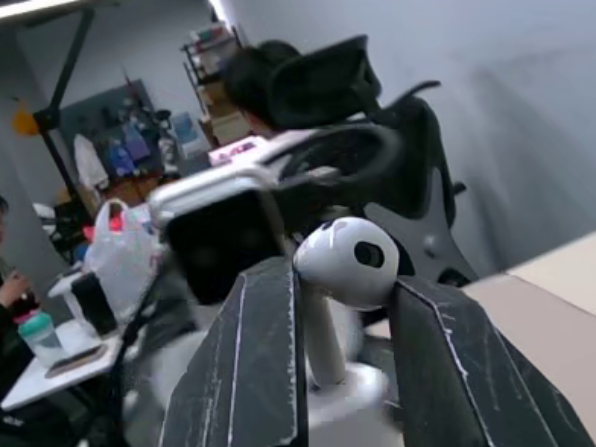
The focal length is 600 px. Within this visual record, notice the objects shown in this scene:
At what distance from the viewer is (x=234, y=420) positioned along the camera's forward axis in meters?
0.060

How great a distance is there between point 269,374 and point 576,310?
0.574 meters

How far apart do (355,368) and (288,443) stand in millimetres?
74

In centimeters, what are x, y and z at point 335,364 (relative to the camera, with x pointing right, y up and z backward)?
(0.8, -2.8, -12.0)

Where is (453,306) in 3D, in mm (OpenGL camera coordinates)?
(20, -11, -77)

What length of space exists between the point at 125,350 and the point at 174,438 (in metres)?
0.244

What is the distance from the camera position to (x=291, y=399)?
0.062m

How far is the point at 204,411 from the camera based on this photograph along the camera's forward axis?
0.061 m

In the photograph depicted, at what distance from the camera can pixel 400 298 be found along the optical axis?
0.301 feet

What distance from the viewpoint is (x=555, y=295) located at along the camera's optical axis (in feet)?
2.020

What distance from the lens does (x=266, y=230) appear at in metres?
0.216

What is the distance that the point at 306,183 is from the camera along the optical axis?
0.729ft

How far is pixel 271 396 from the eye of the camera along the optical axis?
0.203 feet

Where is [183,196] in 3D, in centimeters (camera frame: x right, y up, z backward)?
(-4.1, 0.9, -21.5)

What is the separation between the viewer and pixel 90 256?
1.518 meters
